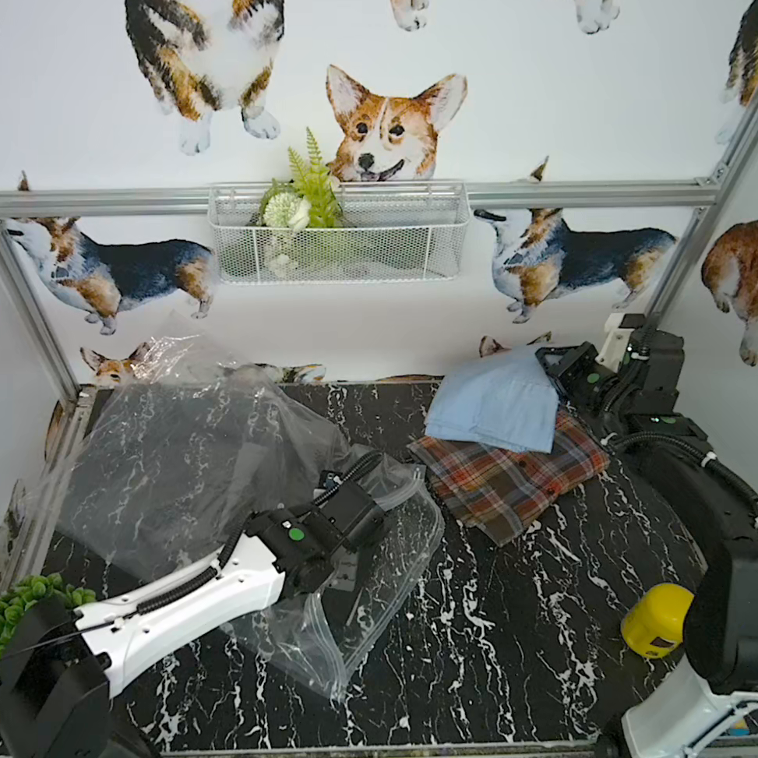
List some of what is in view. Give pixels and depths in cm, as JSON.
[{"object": "artificial fern with white flower", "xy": [297, 212], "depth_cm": 82.9}, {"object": "green potted plant", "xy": [49, 589], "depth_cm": 75.9}]
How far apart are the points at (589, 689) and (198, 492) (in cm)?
70.8
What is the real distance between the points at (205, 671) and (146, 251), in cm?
70.9
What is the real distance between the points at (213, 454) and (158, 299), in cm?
31.3
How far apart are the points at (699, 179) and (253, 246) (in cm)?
72.8
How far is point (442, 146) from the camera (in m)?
0.906
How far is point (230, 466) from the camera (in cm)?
110.3
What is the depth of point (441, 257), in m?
0.980
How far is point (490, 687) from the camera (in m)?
0.846
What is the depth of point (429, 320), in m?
1.162
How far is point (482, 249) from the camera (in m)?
1.004
